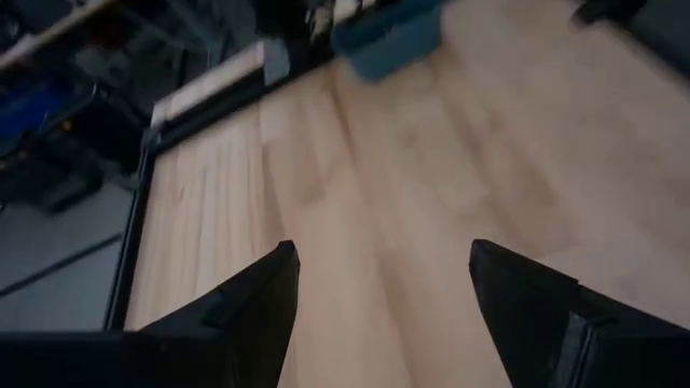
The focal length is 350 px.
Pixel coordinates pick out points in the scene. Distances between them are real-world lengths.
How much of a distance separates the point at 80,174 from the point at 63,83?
29.43 inches

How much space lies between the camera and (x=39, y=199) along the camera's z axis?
2511mm

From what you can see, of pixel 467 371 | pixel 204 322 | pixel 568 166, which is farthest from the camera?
pixel 568 166

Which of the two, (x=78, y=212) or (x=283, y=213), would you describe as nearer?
(x=283, y=213)

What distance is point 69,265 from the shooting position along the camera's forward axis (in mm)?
2179

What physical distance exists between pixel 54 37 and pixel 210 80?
2283 millimetres

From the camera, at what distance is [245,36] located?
2.615 meters

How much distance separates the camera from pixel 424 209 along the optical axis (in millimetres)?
383

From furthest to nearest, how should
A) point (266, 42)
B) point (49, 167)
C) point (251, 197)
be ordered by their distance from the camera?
1. point (49, 167)
2. point (266, 42)
3. point (251, 197)

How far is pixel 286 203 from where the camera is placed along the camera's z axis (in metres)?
0.477

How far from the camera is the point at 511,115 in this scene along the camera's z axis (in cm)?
39.6

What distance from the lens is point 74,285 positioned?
205.4 centimetres

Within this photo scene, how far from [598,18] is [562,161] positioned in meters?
0.203

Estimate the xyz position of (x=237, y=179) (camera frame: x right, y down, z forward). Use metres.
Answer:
(-0.172, -0.028, 0.547)

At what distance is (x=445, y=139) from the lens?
41.7 centimetres

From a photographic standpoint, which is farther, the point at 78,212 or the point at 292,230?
the point at 78,212

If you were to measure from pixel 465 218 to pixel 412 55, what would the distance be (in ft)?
0.877

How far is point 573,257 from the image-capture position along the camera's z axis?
0.301m

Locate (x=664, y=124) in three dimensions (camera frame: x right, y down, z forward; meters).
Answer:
(0.296, -0.068, 0.322)

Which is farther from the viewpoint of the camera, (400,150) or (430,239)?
(400,150)

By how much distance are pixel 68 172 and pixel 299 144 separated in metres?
2.619

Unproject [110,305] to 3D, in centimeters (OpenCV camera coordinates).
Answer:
(-34.7, 15.9, 50.5)

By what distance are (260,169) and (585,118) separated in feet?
1.382
